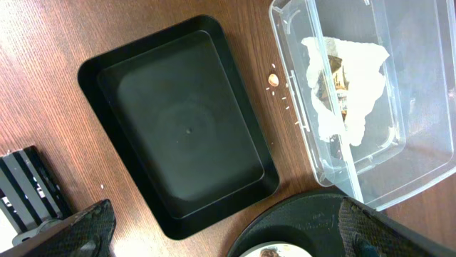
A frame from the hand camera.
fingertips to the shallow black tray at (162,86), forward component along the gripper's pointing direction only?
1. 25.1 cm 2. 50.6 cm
1
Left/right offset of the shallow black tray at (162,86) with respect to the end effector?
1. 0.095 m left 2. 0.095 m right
1
